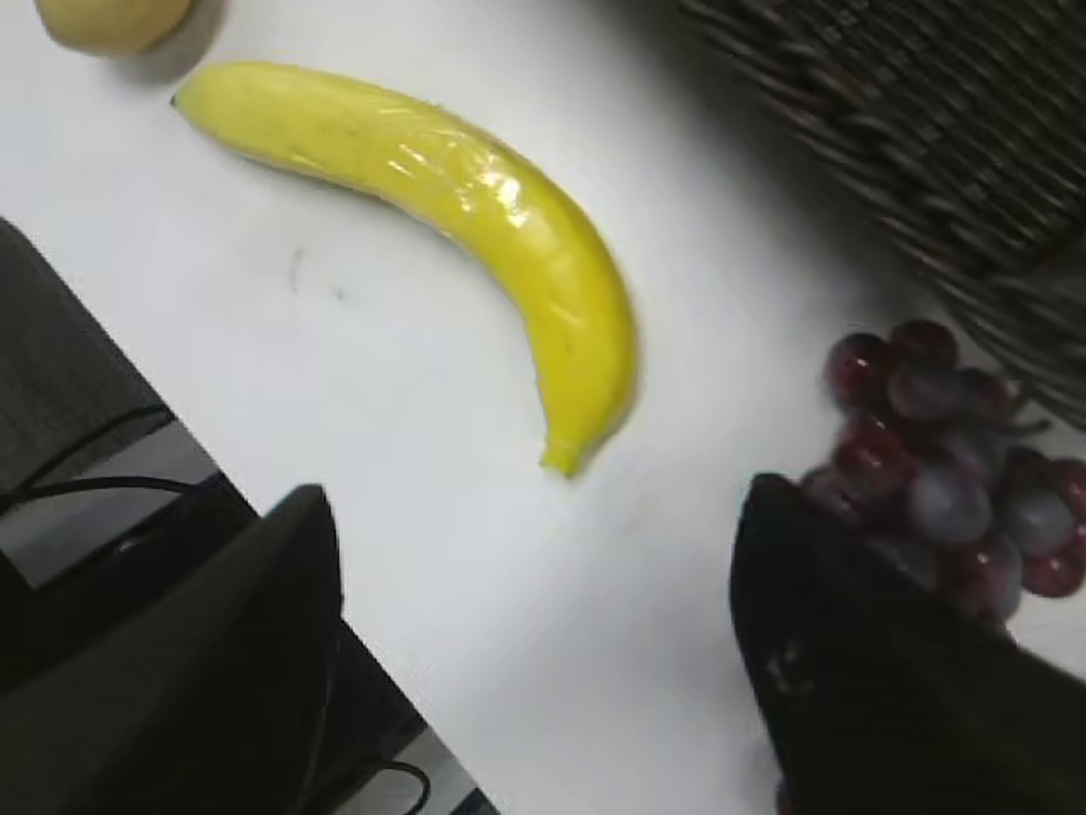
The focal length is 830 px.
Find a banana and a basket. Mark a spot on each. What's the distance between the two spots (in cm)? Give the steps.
Banana: pixel (475, 185), depth ≈ 24.0 cm
Basket: pixel (951, 136), depth ≈ 23.8 cm
Gap in the image plane ≈ 13.6 cm
Depth gap = 24.0 − 23.8 = 0.2 cm
Distance = √(gap in the image plane² + depth gap²) = √(13.6² + 0.2²) = 13.6 cm
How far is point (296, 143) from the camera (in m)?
0.250
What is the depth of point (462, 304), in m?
0.274
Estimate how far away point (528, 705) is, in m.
0.273
